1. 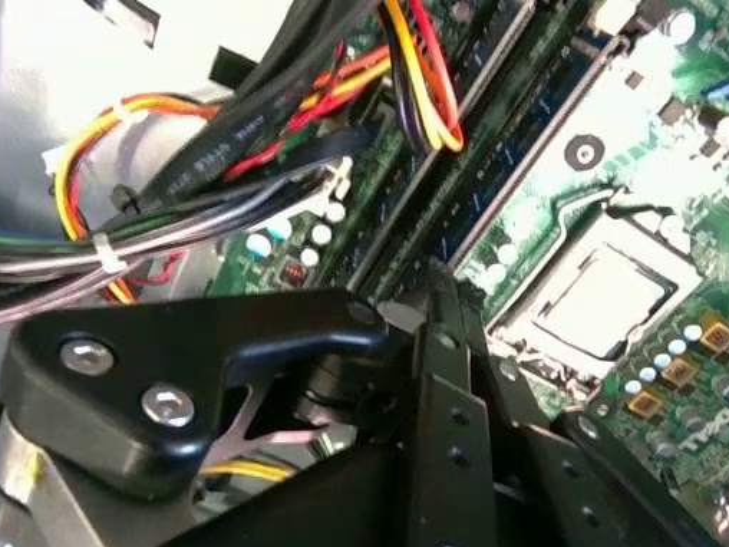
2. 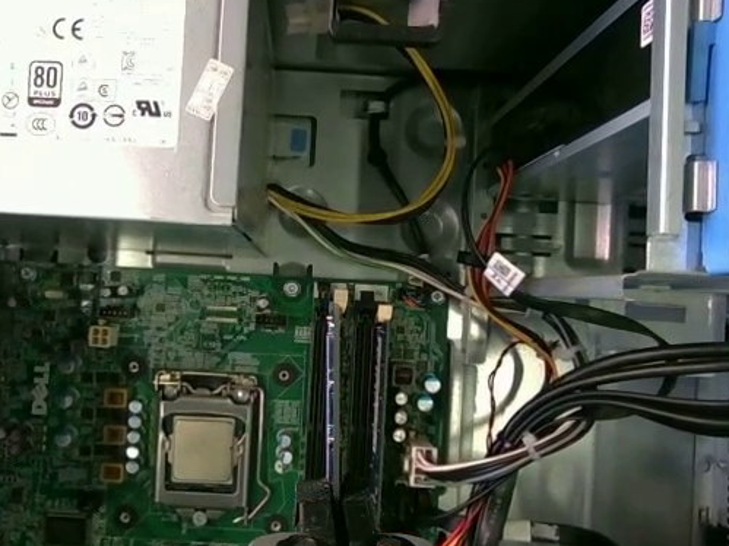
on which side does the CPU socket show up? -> left
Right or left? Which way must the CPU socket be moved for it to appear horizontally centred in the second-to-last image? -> left
